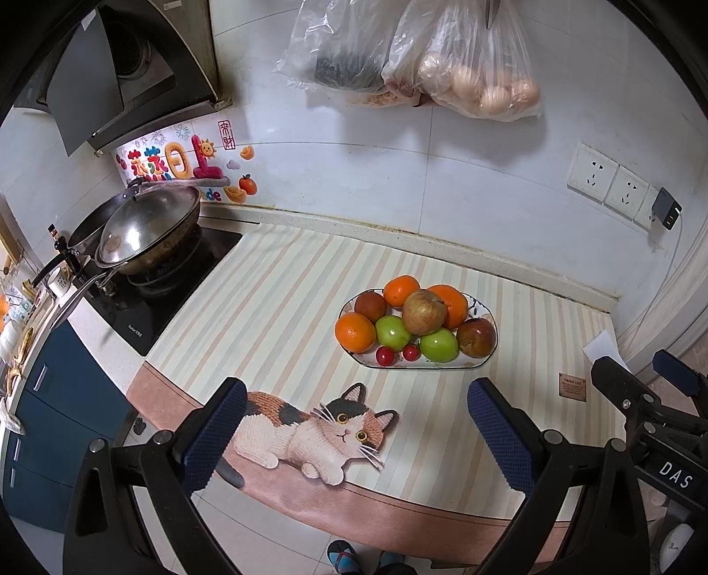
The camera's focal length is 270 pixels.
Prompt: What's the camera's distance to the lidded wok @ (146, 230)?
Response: ~43.5 cm

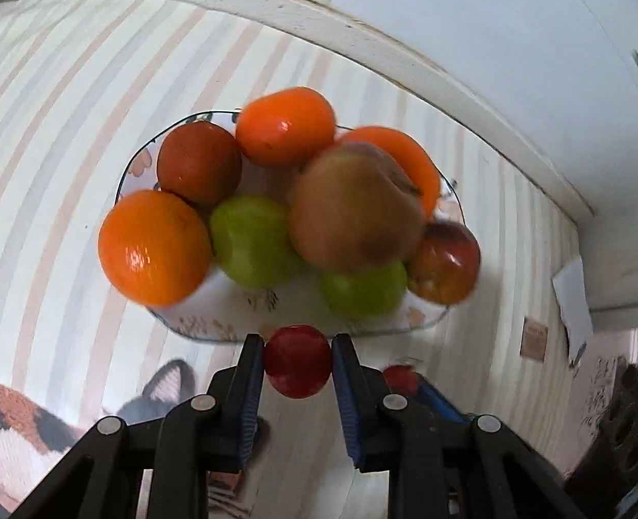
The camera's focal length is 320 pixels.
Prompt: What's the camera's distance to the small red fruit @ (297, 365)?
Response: ~11.9 cm

